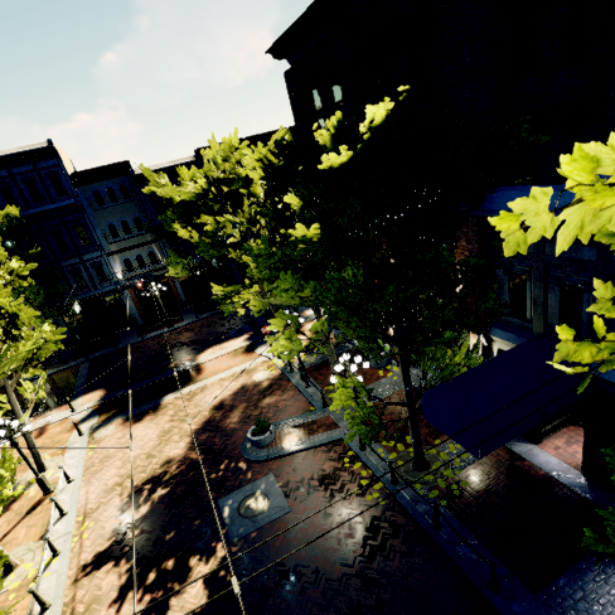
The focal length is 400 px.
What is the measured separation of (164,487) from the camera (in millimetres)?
14935

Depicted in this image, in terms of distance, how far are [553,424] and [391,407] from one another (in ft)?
18.8

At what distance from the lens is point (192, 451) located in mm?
16561

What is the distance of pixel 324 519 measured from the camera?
1169 centimetres

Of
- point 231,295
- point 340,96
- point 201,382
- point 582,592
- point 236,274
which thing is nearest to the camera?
point 582,592

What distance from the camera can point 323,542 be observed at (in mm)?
10972

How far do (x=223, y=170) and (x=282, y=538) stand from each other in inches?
644

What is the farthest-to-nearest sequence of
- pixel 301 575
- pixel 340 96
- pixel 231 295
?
1. pixel 231 295
2. pixel 340 96
3. pixel 301 575

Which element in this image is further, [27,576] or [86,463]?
[86,463]

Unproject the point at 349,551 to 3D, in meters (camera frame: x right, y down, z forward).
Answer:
(1.17, 6.75, 10.50)

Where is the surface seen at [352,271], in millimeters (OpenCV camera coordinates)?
(1357, -1018, 12135)

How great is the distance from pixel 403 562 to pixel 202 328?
936 inches

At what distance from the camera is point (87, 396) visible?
2431cm

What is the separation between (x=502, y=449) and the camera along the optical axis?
1235 centimetres

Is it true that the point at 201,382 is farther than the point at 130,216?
No

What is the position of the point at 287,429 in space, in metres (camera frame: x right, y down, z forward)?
(-0.78, 5.03, 16.16)

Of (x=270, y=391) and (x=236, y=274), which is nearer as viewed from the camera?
(x=270, y=391)

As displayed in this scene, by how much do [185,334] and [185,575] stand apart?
20.7 meters

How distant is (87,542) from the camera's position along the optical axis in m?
13.3

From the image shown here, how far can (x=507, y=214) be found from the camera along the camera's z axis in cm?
149

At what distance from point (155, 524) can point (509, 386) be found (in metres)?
12.1

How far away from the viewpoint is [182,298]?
118ft

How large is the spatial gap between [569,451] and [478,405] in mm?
5635
